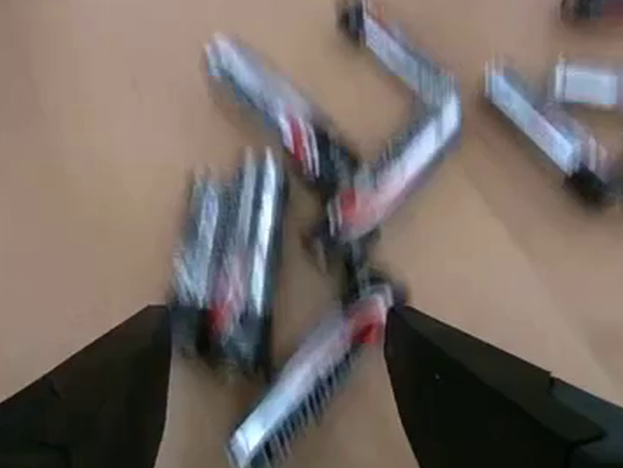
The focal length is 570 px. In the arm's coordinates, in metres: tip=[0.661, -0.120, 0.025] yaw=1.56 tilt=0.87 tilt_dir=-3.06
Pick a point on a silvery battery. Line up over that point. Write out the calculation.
Silvery battery: pixel (351, 328)
Spot straight below the gripper: (294, 349)
Gap right in the picture ≈ 0.012 m
Gap up in the picture ≈ 0.004 m
Picture right, in the arm's axes = (cos(yaw), sin(yaw)) = (cos(1.56), sin(1.56)) = (0.011, 1.000)
Picture up, in the arm's axes = (-sin(yaw), cos(yaw)) = (-1.000, 0.011)
Move = gap right × picture right + gap up × picture up = 0.012 × (0.011, 1.000) + 0.004 × (-1.000, 0.011) = (-0.004, 0.012) m
New position = tip + move = (0.661, -0.120) + (-0.004, 0.012) = (0.657, -0.108) m
Distance to move = √((-0.004)² + 0.012²) = 0.013 m
Already lined up (within 0.02 m)? 0.013 < 0.02, so yes
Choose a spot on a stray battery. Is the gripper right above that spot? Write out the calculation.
Stray battery: pixel (549, 127)
Spot straight below the gripper: (294, 349)
Gap right in the picture ≈ 0.062 m
Gap up in the picture ≈ 0.049 m
Picture right, in the arm's axes = (cos(yaw), sin(yaw)) = (cos(1.56), sin(1.56)) = (0.011, 1.000)
Picture up, in the arm's axes = (-sin(yaw), cos(yaw)) = (-1.000, 0.011)
Move = gap right × picture right + gap up × picture up = 0.062 × (0.011, 1.000) + 0.049 × (-1.000, 0.011) = (-0.048, 0.063) m
New position = tip + move = (0.661, -0.120) + (-0.048, 0.063) = (0.613, -0.057) m
Distance to move = √((-0.048)² + 0.063²) = 0.079 m
Lined up (within 0.02 m)? 0.079 ≥ 0.02, so no
